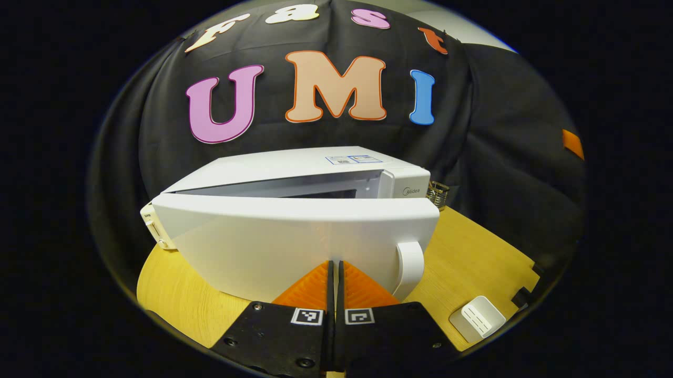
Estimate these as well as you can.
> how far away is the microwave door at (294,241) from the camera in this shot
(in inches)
Approximately 5.1 in.
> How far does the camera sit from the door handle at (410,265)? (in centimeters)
Approximately 12.1 cm.
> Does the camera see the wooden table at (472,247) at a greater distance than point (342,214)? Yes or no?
Yes.
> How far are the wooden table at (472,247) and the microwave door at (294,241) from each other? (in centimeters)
Approximately 48.1 cm.
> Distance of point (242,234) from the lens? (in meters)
Approximately 0.127 m.
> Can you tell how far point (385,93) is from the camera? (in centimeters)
Approximately 48.8 cm.
